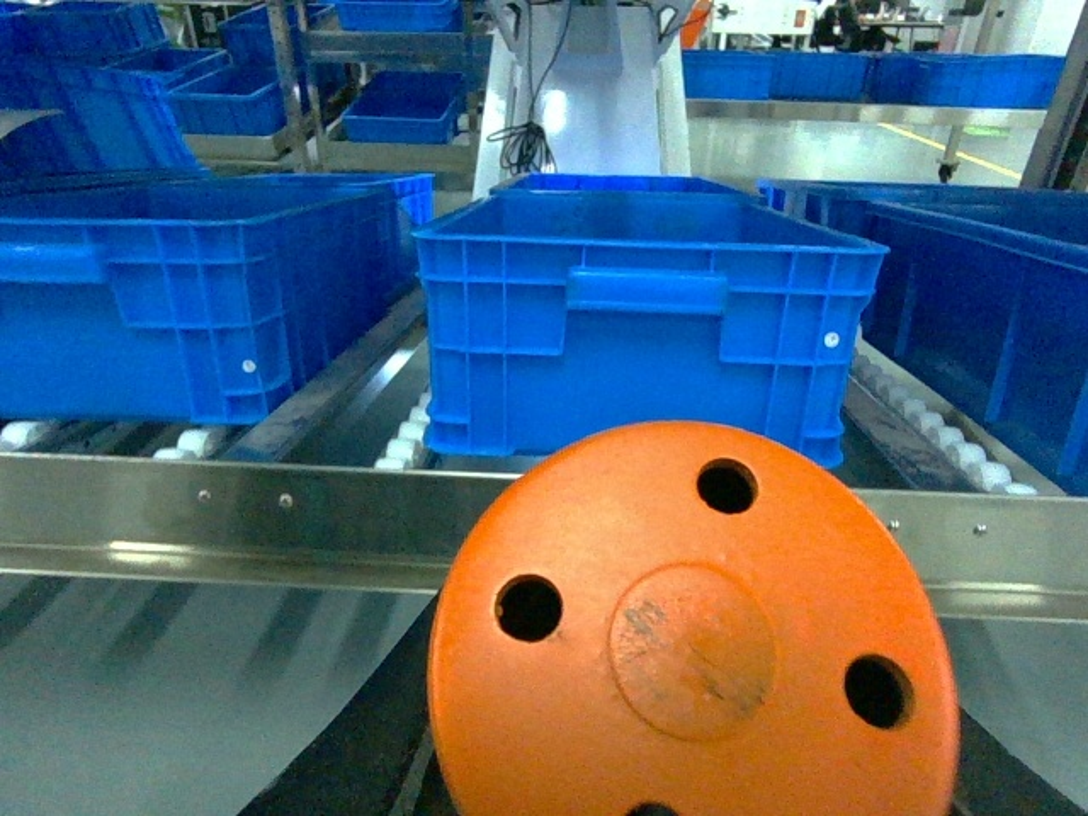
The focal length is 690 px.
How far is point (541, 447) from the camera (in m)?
0.506
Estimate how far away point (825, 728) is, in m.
0.068
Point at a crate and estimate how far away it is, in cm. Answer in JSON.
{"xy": [629, 325], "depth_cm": 46.1}
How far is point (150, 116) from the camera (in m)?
1.169
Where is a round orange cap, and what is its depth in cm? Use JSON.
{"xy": [689, 638], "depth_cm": 7.1}
